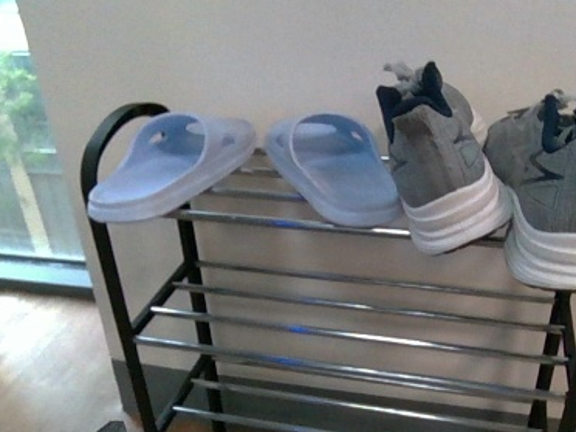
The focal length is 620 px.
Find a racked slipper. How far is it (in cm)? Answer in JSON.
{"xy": [181, 154], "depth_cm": 59.2}
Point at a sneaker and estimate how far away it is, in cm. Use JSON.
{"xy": [559, 158], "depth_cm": 40.8}
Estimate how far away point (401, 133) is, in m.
0.430
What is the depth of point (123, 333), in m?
0.721
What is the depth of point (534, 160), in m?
0.426
